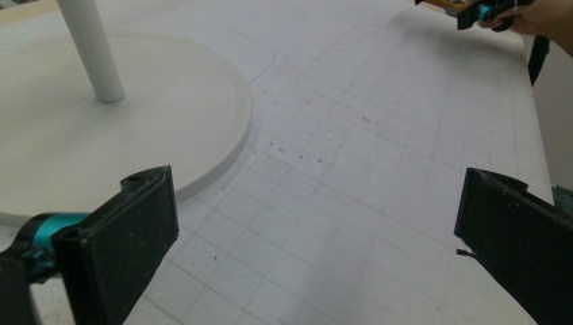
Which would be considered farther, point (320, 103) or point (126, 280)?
point (320, 103)

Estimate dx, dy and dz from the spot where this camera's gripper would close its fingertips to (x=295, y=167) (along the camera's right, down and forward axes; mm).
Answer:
(-3, -4, 103)

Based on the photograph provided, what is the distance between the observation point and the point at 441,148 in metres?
0.261

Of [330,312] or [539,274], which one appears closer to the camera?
[539,274]

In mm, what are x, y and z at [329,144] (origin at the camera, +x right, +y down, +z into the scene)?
(34, -15, 239)

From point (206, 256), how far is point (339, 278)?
0.250ft

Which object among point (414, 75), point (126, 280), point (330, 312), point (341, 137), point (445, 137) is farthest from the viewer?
point (414, 75)

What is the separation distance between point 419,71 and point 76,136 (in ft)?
1.162

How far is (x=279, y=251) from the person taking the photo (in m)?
0.171

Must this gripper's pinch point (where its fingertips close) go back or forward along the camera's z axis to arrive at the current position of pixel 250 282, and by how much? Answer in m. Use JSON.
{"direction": "forward", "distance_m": 0.043}

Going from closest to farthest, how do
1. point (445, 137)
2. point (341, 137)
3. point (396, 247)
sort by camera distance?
point (396, 247) < point (341, 137) < point (445, 137)

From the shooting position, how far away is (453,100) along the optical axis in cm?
32.0

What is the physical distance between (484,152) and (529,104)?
14.0cm

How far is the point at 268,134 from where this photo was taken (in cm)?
23.6

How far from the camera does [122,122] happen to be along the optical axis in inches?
8.09

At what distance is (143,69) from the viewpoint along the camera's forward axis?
248 millimetres

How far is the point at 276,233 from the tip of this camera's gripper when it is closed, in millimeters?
76

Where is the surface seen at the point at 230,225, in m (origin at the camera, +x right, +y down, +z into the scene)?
(-0.034, 0.038, 0.177)

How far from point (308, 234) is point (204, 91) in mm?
145

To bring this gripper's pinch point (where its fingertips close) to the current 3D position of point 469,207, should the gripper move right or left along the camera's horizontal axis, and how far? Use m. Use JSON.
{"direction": "right", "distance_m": 0.047}

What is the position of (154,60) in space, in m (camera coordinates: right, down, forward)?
(-0.117, -0.091, 0.259)

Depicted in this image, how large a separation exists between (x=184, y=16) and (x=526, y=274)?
0.387 meters

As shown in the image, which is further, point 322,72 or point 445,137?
point 322,72

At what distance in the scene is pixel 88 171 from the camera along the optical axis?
17.5cm

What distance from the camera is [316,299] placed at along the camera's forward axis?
156 millimetres

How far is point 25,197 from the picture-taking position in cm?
15.8

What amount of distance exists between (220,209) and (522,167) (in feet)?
0.871
